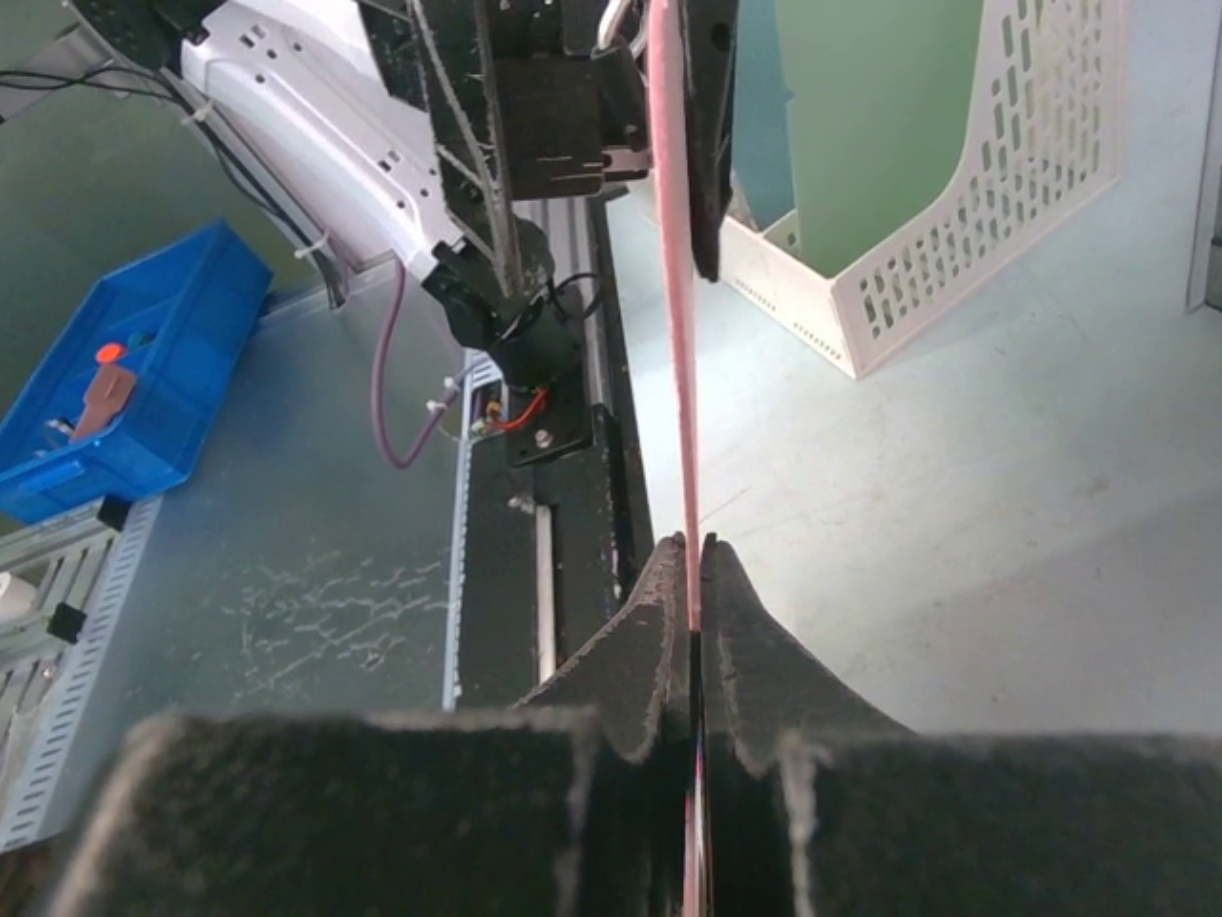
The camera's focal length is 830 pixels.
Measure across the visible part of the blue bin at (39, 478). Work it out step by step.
True size ≈ 35.2 cm
Edge pixels: (52, 514), (234, 234)
Apparent size = sqrt((234 - 52)^2 + (514 - 234)^2) = 334 px
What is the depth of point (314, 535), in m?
0.68
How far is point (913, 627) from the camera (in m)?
0.46
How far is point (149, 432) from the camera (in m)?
0.76
